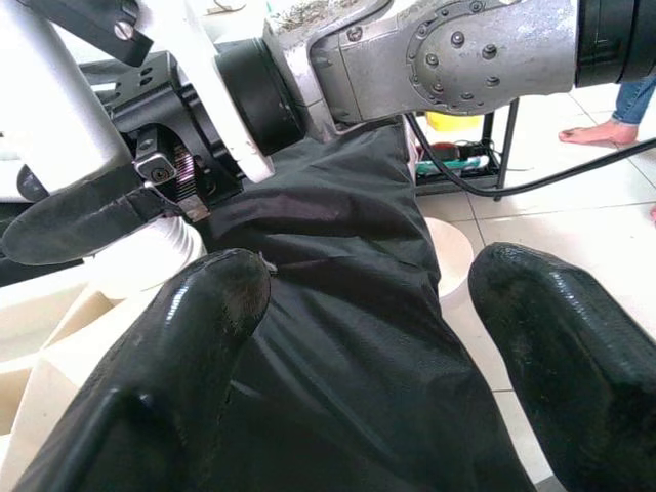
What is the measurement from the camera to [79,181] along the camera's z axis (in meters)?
0.156

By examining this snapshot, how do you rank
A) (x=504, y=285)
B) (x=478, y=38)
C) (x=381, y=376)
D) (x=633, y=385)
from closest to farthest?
(x=633, y=385) → (x=504, y=285) → (x=478, y=38) → (x=381, y=376)

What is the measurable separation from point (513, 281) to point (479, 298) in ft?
0.056

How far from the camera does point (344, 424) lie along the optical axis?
0.784 feet

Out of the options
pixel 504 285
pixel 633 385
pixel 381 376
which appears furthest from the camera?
pixel 381 376

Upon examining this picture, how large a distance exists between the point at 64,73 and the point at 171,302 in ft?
0.419

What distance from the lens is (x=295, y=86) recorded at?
15.4 centimetres

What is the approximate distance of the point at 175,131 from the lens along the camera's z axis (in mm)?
157

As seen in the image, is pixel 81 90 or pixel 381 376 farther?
pixel 381 376

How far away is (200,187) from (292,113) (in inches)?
1.85

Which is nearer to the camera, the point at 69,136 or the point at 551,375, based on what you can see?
the point at 551,375

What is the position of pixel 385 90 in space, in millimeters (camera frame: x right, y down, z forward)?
(20, -60, 160)

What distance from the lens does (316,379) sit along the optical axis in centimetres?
25.4

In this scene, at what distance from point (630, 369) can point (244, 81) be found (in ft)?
0.477

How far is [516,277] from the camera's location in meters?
0.083

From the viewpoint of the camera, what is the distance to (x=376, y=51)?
15.0cm

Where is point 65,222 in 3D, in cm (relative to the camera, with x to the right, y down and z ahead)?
(-10.0, -0.8, 15.4)

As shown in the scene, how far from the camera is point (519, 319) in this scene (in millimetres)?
81

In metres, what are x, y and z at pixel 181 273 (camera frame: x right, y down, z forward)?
(-0.029, 0.006, 0.080)

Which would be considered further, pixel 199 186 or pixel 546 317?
pixel 199 186

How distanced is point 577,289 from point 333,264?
0.745 ft

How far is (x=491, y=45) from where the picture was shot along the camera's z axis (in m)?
0.146

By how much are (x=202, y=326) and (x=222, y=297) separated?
0.010 m
